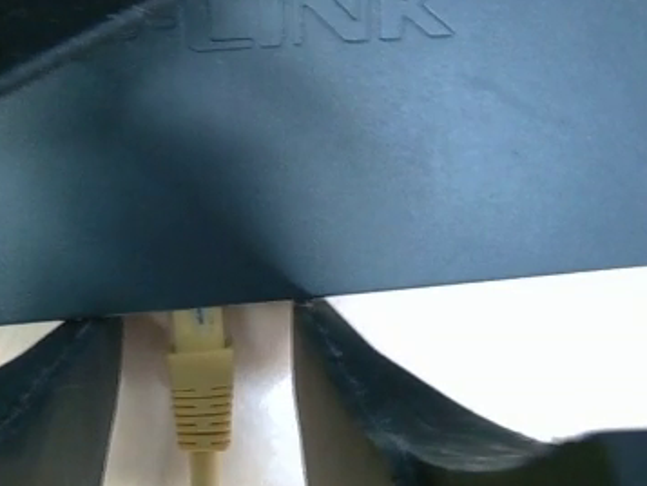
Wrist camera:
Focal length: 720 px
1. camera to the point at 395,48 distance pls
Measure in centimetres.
11.9 cm
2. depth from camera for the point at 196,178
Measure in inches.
4.7 in
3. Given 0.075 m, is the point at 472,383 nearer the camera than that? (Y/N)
N
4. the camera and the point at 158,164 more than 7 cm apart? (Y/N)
Y
